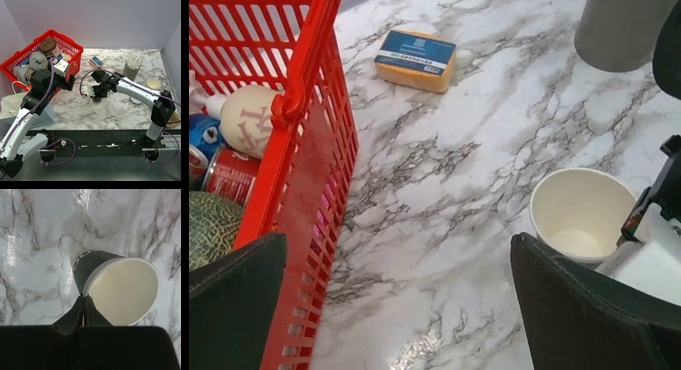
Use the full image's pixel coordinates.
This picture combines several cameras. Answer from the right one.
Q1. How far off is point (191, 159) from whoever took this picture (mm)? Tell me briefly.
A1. The z-distance from the camera to point (191, 159) is 381 mm.

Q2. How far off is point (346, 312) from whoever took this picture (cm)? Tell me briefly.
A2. The depth of point (346, 312) is 43.6 cm.

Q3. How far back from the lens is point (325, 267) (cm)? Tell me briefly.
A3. From where the picture was taken, point (325, 267) is about 42.0 cm away.

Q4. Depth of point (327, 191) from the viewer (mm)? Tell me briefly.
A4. From where the picture was taken, point (327, 191) is about 391 mm away.

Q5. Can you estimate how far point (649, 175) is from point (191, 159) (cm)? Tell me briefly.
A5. A straight line from point (191, 159) to point (649, 175) would be 50.3 cm long.

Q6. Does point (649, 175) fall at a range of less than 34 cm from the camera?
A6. No

